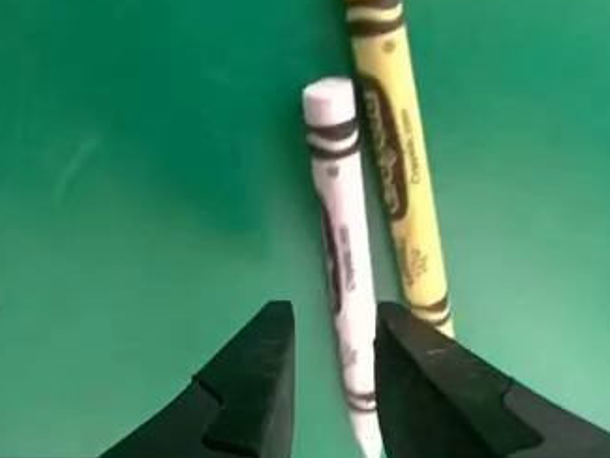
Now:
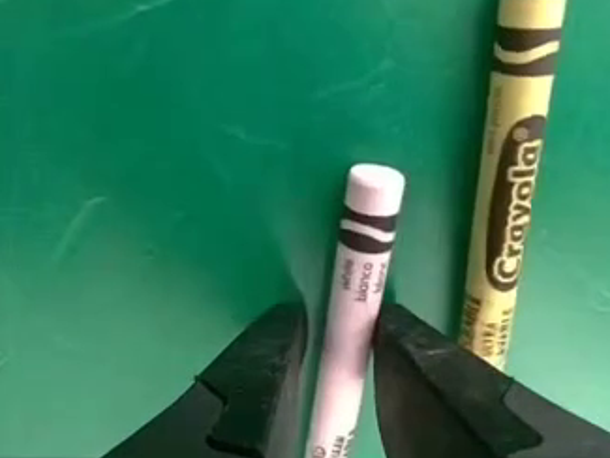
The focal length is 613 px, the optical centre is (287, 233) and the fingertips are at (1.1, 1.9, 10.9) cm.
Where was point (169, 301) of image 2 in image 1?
[159, 237]
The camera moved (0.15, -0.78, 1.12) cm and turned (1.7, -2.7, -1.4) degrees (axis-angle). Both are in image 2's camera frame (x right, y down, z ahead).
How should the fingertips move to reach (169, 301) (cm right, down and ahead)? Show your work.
Same point in image 1: (159, 237)
Lens distortion: small
Corrected for the turn = (159, 237) rotated by (-1.7, 2.7, 1.4) degrees = (189, 252)
Parallax in y = 252 - 301 = -49 px
Pixels from centre = 252 - 233 = 19 px
Depth = (focal length × move down - pixels from centre × move ahead) / parallax = (613 × (-0.78) - 19 × 1.12) / (-49) = (-478.14 - 21.28) / (-49) = -499.42 / (-49) = 10.2 cm
Right of the camera = (x - centre x) × depth / focal length = (169 - 287) × 10.2 / 613 = -2.0 cm
Down from the camera = (y - centre y) × depth / focal length = (301 - 233) × 10.2 / 613 = 1.1 cm
Offset = (right, down, depth) - fingertips = (-2.0, 1.1, 10.2) - (1.1, 1.9, 10.9) = (-3.1, -0.8, -0.7) cm
Would the fingertips close on that exact spot? maybe
